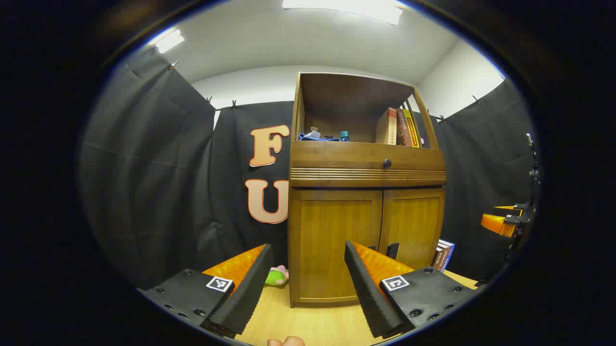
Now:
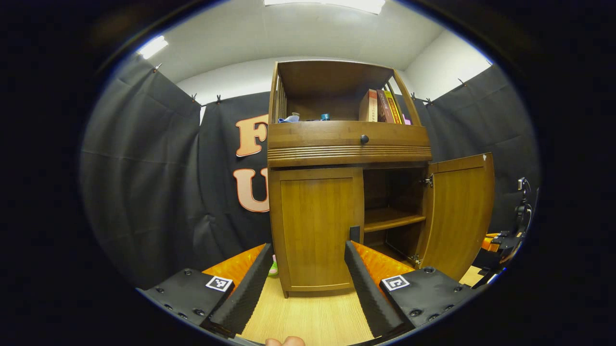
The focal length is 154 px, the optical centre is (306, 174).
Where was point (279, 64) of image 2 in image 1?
[301, 75]
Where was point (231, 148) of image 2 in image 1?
[244, 156]
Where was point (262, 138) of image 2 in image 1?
[276, 150]
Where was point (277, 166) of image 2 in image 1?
[300, 186]
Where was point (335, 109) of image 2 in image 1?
[352, 125]
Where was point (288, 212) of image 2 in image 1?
[306, 230]
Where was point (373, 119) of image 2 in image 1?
[392, 139]
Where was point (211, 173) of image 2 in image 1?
[222, 180]
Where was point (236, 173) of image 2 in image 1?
[247, 182]
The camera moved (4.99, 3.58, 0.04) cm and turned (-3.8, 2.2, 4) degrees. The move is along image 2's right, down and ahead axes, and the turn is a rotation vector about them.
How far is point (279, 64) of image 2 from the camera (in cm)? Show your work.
Same point in image 1: (301, 75)
Lens distortion: too large to triangulate
Depth by eye ≈ 57.6 cm
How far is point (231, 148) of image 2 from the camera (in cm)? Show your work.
Same point in image 1: (244, 156)
Lens distortion: too large to triangulate
Depth by eye ≈ 97.4 cm
